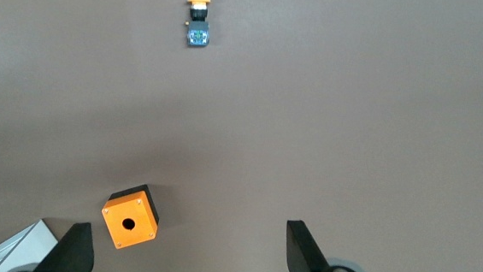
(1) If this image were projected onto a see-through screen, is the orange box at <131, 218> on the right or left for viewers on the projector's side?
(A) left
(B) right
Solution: A
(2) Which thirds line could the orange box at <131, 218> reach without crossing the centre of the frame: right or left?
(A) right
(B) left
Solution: B
